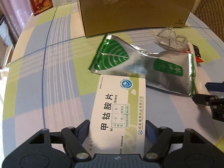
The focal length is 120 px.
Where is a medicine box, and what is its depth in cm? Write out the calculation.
Position in the image: (119, 113)
Endpoints: (91, 114), (145, 119)
Apparent size = sqrt((145 - 91)**2 + (119 - 114)**2) = 54 px
Actual size ~ 6.9 cm
Distance from the camera = focal length * actual size / apparent size = 120 * 6.9 / 54 = 15.3 cm
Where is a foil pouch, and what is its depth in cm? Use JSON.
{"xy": [145, 65], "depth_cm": 17.6}
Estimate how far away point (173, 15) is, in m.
0.26
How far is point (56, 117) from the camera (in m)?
0.17
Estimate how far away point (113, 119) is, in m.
0.15
